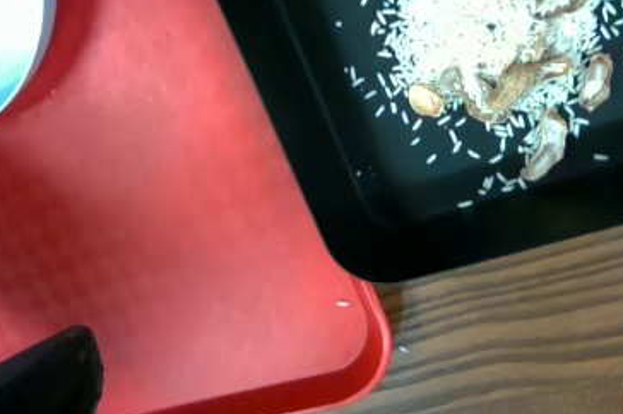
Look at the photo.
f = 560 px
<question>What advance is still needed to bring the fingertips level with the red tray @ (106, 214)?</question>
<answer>about 19.3 cm</answer>
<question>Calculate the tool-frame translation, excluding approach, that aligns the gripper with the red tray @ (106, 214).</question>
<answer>left 14.6 cm; down 8.9 cm</answer>
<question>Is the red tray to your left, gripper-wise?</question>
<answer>yep</answer>
